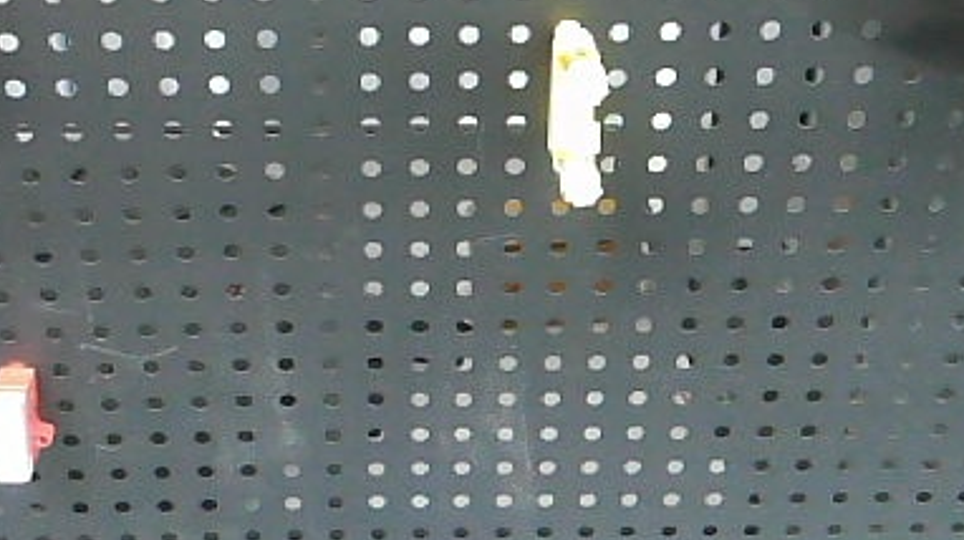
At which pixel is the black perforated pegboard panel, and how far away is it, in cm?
(210, 127), 39.9 cm
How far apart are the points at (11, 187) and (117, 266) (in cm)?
4.4
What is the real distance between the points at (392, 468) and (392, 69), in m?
0.16
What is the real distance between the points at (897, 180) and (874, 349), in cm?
6.7
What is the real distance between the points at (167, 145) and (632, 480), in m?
0.21
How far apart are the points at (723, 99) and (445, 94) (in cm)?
8.9
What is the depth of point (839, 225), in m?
0.42
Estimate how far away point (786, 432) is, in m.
0.46
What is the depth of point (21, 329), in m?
0.43
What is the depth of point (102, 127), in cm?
39.6
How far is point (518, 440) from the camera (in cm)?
45.8
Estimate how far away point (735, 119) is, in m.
0.40
